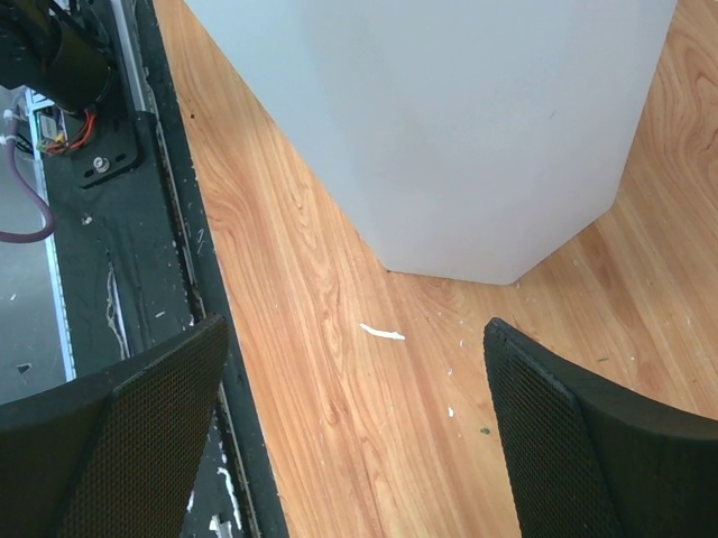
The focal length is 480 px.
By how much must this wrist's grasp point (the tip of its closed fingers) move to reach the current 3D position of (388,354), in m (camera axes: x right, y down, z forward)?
(0.022, 0.042, 0.192)

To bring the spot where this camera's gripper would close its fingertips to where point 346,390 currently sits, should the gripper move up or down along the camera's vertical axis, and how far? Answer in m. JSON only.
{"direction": "down", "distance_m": 0.068}

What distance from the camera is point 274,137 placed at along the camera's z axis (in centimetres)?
40.1

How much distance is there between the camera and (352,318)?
354 millimetres

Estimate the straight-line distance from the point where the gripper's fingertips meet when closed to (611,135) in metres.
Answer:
0.14

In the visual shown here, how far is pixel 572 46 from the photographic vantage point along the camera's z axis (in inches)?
5.23

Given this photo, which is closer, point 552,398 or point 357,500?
point 552,398

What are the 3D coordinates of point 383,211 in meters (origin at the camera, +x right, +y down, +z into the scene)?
(0.012, -0.029, 0.238)

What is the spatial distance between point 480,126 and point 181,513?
14.0 cm

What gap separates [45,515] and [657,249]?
335 millimetres

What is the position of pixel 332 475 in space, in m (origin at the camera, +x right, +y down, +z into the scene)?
(-0.018, 0.144, 0.338)

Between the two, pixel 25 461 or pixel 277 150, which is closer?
pixel 25 461

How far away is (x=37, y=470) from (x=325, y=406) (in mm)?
289

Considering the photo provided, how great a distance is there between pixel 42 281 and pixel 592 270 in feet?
1.51

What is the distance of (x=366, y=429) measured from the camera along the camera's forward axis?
33.7 centimetres

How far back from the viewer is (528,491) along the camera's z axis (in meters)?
0.10

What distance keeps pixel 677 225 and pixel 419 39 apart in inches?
10.32

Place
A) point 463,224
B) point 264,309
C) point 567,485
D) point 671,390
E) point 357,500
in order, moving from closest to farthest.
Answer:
1. point 567,485
2. point 463,224
3. point 671,390
4. point 357,500
5. point 264,309

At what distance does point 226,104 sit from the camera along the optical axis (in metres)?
0.42

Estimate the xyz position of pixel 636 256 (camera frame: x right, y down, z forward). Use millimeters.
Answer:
(180, -8, 305)

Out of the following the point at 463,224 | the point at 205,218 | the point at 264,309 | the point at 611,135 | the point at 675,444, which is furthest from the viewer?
the point at 205,218

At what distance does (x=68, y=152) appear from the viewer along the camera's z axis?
45.4 centimetres

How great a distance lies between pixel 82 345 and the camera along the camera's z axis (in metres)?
0.41

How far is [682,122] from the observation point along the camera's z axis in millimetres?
311

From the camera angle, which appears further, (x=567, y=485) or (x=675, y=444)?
(x=567, y=485)

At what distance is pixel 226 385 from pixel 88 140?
0.865 feet

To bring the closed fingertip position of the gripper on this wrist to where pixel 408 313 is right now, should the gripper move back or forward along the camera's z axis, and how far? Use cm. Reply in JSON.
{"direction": "forward", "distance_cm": 19.3}
